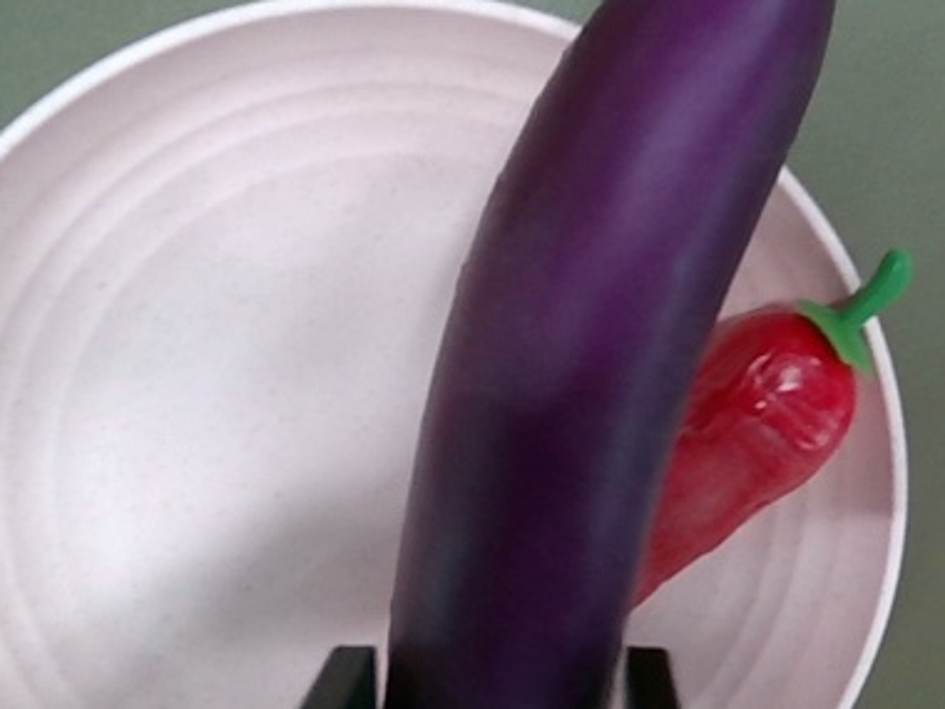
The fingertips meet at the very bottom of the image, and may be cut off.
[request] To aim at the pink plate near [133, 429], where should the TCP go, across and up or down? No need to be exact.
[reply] Left by 7 cm; up by 4 cm
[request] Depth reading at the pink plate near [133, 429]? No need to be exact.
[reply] 19 cm
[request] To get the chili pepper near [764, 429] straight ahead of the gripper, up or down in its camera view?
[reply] Up
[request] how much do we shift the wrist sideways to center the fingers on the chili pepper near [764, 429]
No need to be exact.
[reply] Right by 5 cm
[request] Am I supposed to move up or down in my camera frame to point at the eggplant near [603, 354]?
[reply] Up
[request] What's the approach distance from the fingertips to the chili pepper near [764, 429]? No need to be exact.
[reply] 2 cm
